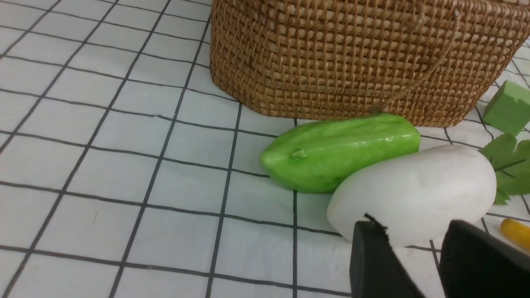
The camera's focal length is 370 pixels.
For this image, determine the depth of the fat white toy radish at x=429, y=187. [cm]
21.1 cm.
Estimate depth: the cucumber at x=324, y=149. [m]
It's roughly 0.235 m from the lens.
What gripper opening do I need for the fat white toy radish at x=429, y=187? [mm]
My estimate is 51 mm.
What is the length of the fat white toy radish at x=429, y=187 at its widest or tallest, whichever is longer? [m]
I'd put the fat white toy radish at x=429, y=187 at 0.102 m.
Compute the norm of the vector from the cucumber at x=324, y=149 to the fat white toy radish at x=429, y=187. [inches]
Straight line: 2.5 in.
